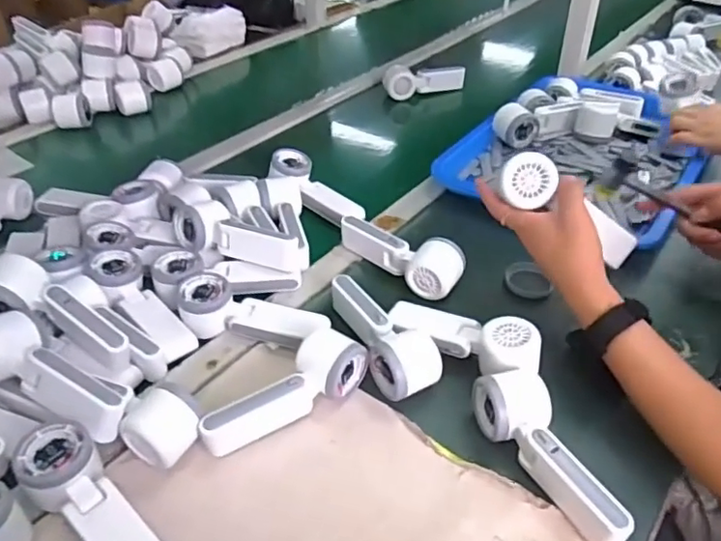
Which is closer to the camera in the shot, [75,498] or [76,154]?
[75,498]

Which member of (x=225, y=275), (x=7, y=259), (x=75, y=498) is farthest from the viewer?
(x=225, y=275)

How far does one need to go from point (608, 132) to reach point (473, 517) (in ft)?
2.263

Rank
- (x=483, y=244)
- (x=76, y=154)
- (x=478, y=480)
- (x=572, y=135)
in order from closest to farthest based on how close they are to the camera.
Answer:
1. (x=478, y=480)
2. (x=483, y=244)
3. (x=572, y=135)
4. (x=76, y=154)

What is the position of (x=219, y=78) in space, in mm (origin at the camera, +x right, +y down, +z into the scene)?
(-335, -457, 1382)

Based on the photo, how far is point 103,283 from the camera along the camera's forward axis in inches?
26.11

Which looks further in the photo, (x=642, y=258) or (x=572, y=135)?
(x=572, y=135)

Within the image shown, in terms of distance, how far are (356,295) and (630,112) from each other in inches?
25.51

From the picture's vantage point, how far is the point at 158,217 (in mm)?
800

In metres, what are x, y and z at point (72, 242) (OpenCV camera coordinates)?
(-0.379, -0.037, 0.761)

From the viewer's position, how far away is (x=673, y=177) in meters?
0.824

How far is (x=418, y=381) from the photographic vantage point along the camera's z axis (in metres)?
0.569

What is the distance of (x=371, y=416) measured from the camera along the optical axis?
1.842 feet

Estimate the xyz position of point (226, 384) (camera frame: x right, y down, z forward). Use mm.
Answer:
(-139, 119, 602)

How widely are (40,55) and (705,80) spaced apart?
51.40 inches

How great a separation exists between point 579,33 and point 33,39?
3.484 feet

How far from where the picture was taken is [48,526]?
474 mm

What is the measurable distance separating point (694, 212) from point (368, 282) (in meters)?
0.384

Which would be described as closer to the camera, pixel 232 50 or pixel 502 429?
pixel 502 429

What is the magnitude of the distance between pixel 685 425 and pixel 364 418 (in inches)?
11.02

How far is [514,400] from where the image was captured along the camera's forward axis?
53.1 cm

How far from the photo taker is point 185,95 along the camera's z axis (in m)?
1.244

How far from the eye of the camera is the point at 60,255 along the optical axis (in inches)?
27.00
